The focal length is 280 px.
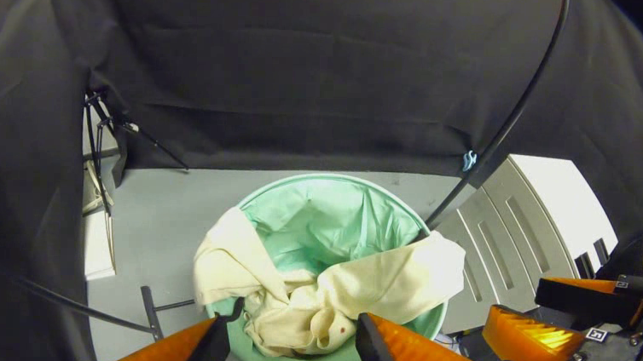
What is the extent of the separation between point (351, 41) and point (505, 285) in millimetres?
843

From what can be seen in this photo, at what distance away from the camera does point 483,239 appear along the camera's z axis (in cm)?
63.6

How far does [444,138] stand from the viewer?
3.329ft

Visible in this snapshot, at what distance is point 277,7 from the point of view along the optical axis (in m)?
0.59

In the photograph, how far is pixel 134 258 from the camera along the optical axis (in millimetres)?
669

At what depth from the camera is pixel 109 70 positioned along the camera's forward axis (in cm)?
58.7

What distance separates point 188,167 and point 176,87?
0.36 metres

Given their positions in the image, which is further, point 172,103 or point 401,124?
point 401,124

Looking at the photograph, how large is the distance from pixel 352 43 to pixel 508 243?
2.396 ft

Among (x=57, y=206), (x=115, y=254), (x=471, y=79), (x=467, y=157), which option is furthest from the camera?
(x=467, y=157)

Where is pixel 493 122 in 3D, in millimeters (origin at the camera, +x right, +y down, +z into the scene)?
(698, -281, 925)

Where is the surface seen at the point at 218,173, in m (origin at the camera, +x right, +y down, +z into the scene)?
(-0.386, -0.036, 0.979)

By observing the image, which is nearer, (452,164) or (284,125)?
(284,125)

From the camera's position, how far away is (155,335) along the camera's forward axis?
1.691 ft

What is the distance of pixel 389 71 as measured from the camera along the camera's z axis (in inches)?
30.54

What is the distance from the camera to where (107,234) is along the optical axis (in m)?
0.68

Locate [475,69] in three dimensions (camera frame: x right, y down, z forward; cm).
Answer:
(53.4, -44.1, 75.6)

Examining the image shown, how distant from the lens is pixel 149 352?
0.263ft

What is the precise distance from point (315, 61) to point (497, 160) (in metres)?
0.79

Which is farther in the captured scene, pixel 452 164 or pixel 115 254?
pixel 452 164

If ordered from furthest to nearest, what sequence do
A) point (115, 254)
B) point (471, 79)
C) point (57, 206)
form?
point (471, 79), point (115, 254), point (57, 206)

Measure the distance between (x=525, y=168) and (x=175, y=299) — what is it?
1.01 meters

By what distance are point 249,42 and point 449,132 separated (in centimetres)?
80.6
